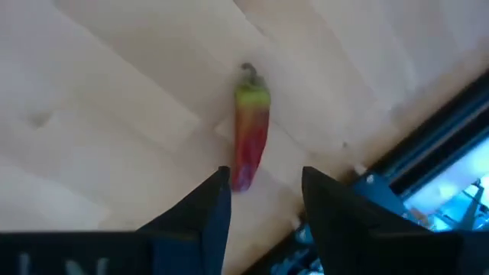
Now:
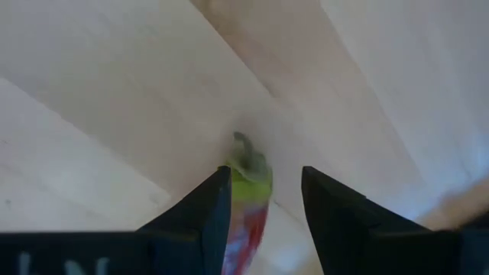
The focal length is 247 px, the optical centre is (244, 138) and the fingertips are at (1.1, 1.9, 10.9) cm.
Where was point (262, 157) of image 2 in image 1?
[263, 79]
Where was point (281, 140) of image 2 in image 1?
[274, 68]
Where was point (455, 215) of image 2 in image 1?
[403, 126]
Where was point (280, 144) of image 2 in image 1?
[273, 71]
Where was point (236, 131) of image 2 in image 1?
[243, 63]
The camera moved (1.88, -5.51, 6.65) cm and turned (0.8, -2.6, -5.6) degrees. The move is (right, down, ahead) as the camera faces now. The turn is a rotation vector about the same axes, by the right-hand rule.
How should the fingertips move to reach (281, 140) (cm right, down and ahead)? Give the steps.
Match in image 1: (274, 68)
Lens distortion: small
With the camera's turn undone = (274, 68) rotated by (-0.8, 2.6, 5.6) degrees = (292, 75)
Disparity in y = 75 - 140 = -65 px
Pixels from centre = 75 - 138 = -63 px
Depth = (focal length · move down - pixels from centre · move ahead) / disparity = (247 · (-5.51) - (-63) · 6.65) / (-65) = (-1360.97 - (-418.95)) / (-65) = -942.02 / (-65) = 14.5 cm
Right of the camera = (x - centre x) · depth / focal length = (281 - 244) · 14.5 / 247 = 2.2 cm
Down from the camera = (y - centre y) · depth / focal length = (140 - 138) · 14.5 / 247 = 0.1 cm
From the fingertips = (right, down, depth) - fingertips = (2.2, 0.1, 14.5) - (1.1, 1.9, 10.9) = (1.1, -1.8, 3.6) cm
Between the fingers? no
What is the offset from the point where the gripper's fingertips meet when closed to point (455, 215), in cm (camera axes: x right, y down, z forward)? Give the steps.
Match in image 1: (403, 126)
Lens distortion: small
With the camera's turn undone = (403, 126) rotated by (-0.8, 2.6, 5.6) degrees = (420, 146)
Disparity in y = 146 - 215 = -69 px
Pixels from centre = 146 - 138 = 8 px
Depth = (focal length · move down - pixels from centre · move ahead) / disparity = (247 · (-5.51) - 8 · 6.65) / (-69) = (-1360.97 - 53.2) / (-69) = -1414.17 / (-69) = 20.5 cm
Right of the camera ≈ 17.8 cm
Down from the camera ≈ 6.5 cm
From the fingertips = (right, down, depth) - fingertips = (17.8, 6.5, 20.5) - (1.1, 1.9, 10.9) = (16.7, 4.6, 9.6) cm
Between the fingers? no
